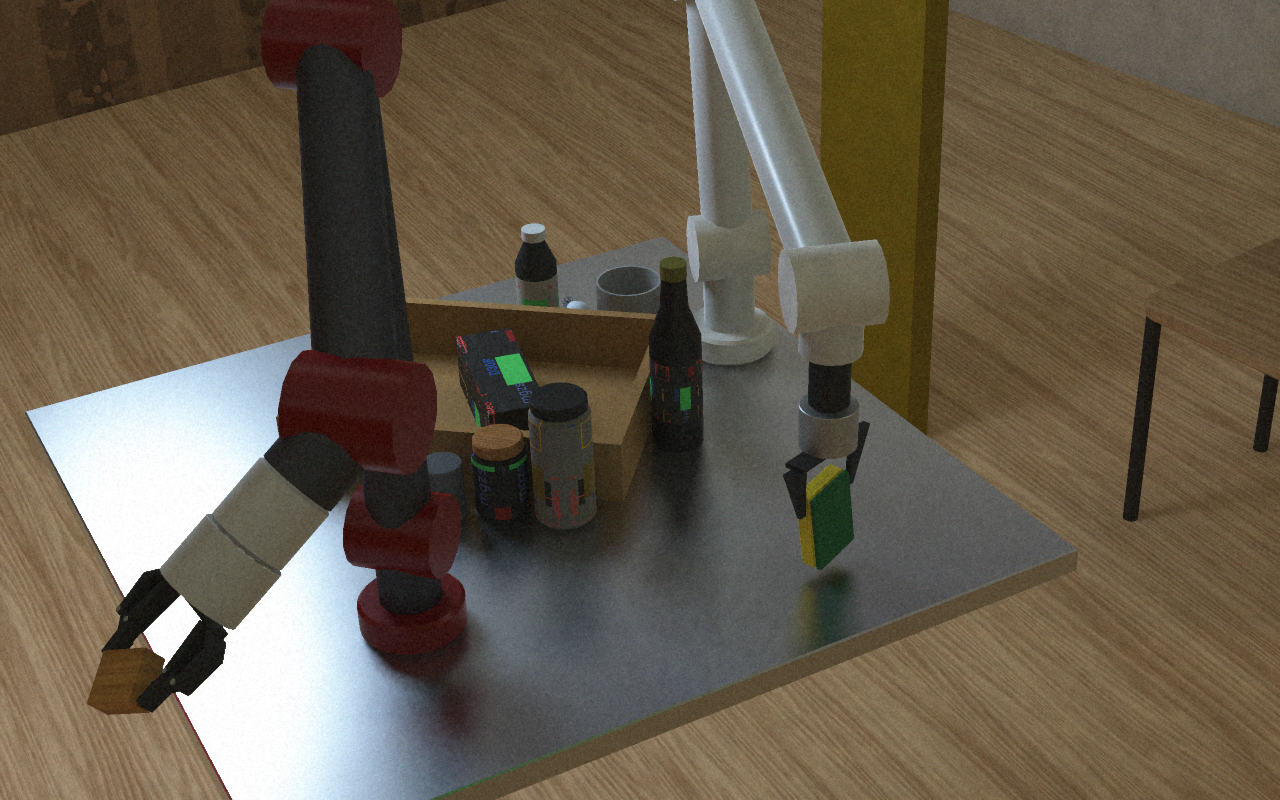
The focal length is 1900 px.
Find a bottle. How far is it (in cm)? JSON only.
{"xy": [675, 365], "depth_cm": 213.3}
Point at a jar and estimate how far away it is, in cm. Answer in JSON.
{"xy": [500, 472], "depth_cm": 204.6}
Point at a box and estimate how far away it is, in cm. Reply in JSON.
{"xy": [495, 378], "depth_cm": 221.4}
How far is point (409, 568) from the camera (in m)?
1.845
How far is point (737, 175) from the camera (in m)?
2.281
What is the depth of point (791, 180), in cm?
189.9
